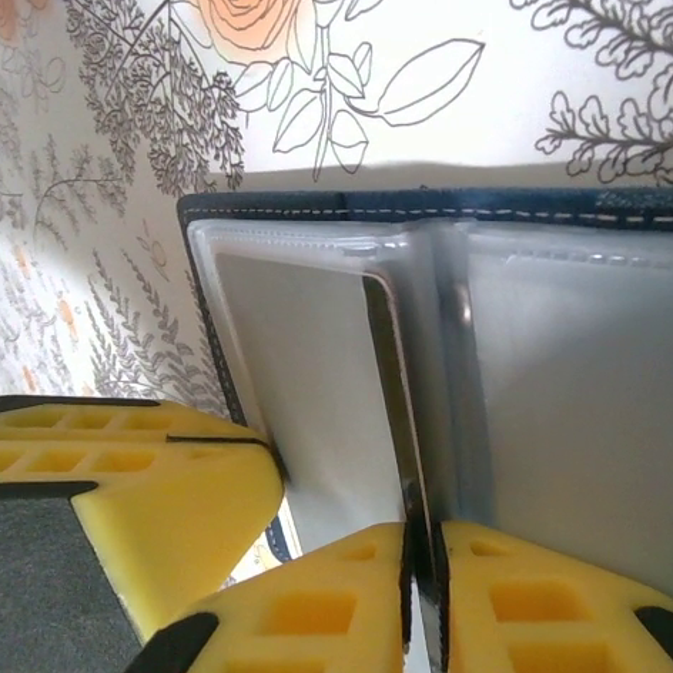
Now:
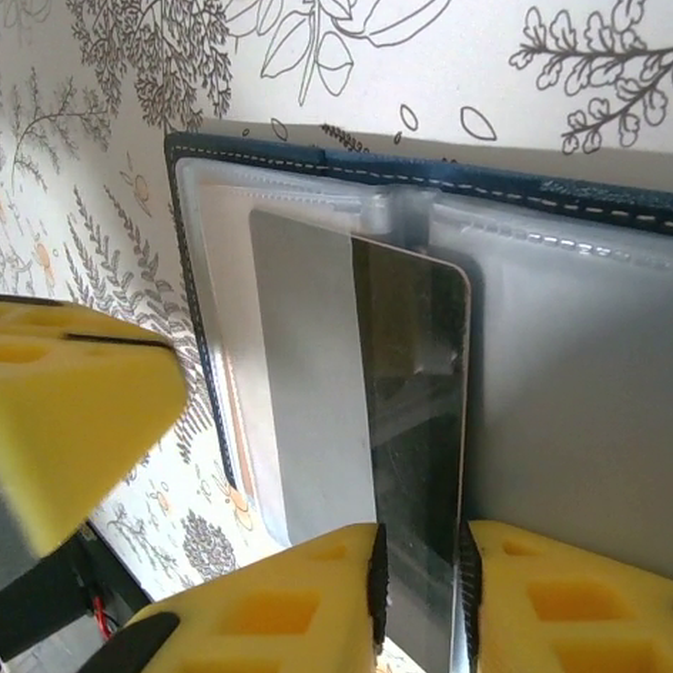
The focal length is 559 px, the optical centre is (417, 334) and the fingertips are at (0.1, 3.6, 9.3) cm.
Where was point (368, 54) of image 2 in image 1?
[383, 133]
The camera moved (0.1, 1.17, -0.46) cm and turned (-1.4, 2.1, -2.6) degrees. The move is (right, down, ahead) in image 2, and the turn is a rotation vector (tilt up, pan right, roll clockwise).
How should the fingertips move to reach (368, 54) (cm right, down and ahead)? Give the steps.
In image 1: (383, 133)
Lens distortion: small
Corrected for the turn = (383, 133) rotated by (1.4, -2.1, 2.6) degrees = (372, 115)
Shift in y = 115 - 54 = 61 px
Pixels from centre = 115 - 334 = -219 px
Depth = (focal length * move down - pixels from centre * move ahead) / shift = (559 * 1.17 - (-219) * (-0.46)) / 61 = (654.03 - 100.74) / 61 = 553.29 / 61 = 9.1 cm
Right of the camera = (x - centre x) * depth / focal length = (368 - 417) * 9.1 / 559 = -0.8 cm
Down from the camera = (y - centre y) * depth / focal length = (54 - 334) * 9.1 / 559 = -4.6 cm
Offset = (right, down, depth) - fingertips = (-0.8, -4.6, 9.1) - (0.1, 3.6, 9.3) = (-0.9, -8.2, -0.2) cm
Would closing now pinch that exact spot? no
